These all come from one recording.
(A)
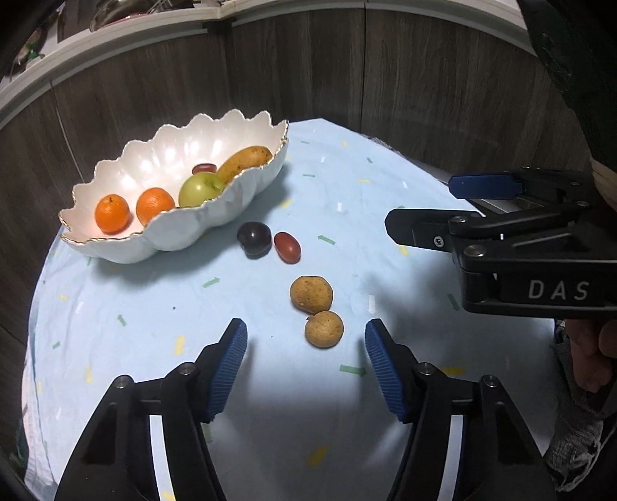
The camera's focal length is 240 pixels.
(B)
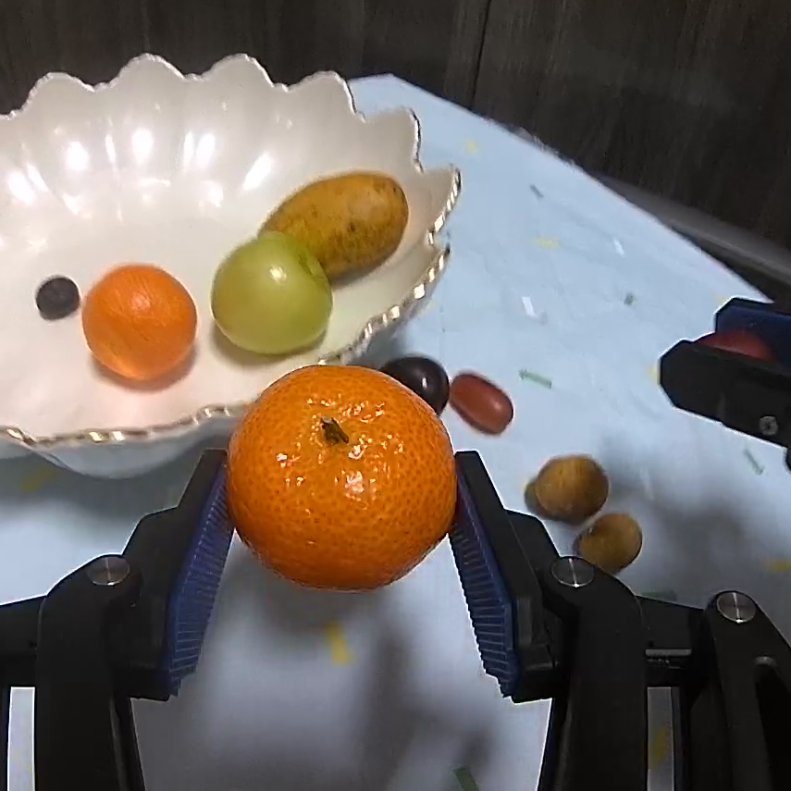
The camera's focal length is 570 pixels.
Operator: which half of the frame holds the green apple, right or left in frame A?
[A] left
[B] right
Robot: A
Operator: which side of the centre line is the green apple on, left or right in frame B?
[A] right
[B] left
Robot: B
